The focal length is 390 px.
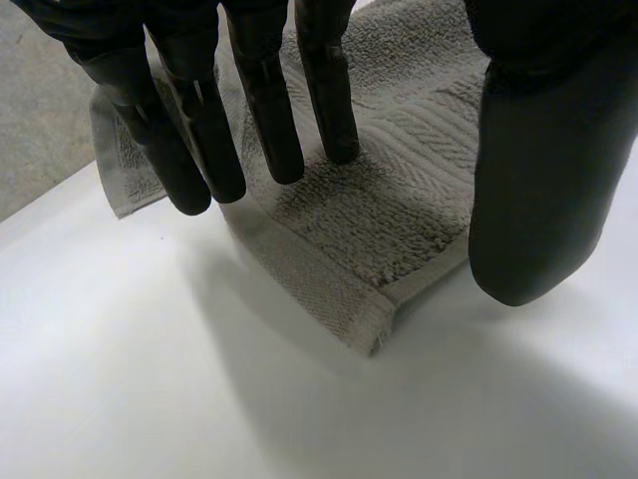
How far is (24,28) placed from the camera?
451 millimetres

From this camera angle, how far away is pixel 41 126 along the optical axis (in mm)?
491

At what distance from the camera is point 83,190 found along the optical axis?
417mm

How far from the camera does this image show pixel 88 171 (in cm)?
48.7

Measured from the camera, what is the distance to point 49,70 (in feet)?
1.559

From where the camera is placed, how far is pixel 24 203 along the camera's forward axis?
511mm

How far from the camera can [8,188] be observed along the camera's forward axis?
49.8cm

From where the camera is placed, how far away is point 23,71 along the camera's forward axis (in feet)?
1.523

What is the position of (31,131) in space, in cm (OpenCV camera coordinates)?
(-36.4, -14.1, 48.8)

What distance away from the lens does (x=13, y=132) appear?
0.481m

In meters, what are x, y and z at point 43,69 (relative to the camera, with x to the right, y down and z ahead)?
(-0.337, -0.211, 0.472)

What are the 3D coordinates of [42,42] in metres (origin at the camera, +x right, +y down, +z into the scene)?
(-0.331, -0.239, 0.463)
